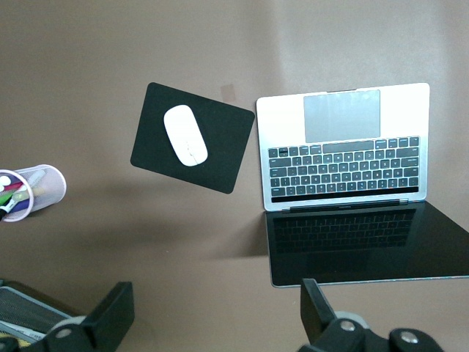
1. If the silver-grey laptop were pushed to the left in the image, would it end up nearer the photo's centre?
yes
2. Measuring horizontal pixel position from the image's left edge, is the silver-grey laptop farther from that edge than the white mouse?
yes
